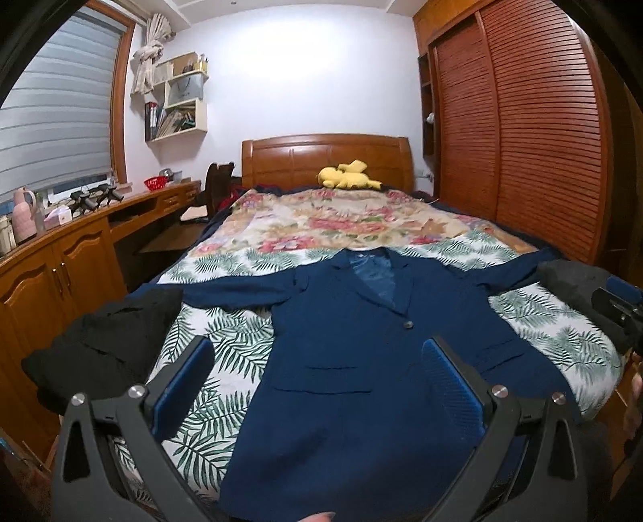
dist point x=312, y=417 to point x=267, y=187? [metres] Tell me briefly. About 1.77 m apart.
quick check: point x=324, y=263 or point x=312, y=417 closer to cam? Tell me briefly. Should be point x=312, y=417.
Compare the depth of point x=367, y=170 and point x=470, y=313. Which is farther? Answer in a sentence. My answer is point x=367, y=170.
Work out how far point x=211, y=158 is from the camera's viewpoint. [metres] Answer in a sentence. It's 1.93 m away.
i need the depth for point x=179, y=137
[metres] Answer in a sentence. It's about 1.80 m away.
